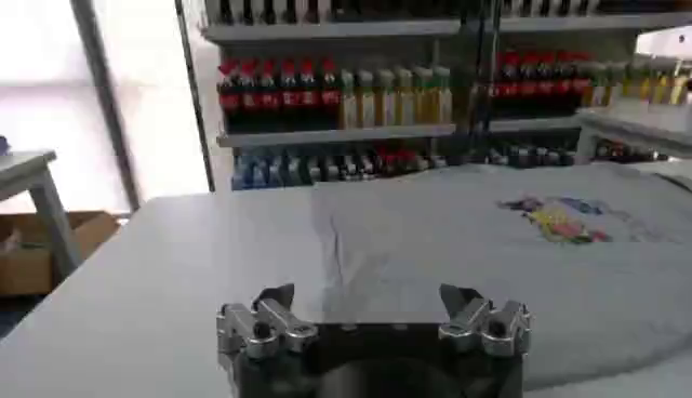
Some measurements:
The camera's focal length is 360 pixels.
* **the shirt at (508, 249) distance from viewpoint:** 0.40m
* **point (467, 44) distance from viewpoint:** 1.22m
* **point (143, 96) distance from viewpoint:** 1.83m
